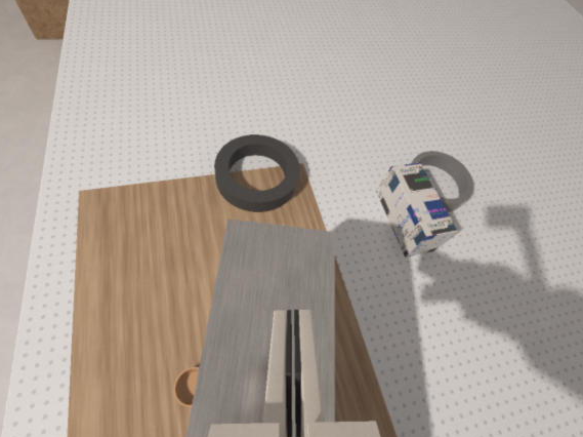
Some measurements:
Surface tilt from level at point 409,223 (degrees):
90 degrees
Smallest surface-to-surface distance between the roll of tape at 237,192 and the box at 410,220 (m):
0.112 metres
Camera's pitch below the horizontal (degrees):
59 degrees
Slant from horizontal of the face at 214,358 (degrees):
0 degrees
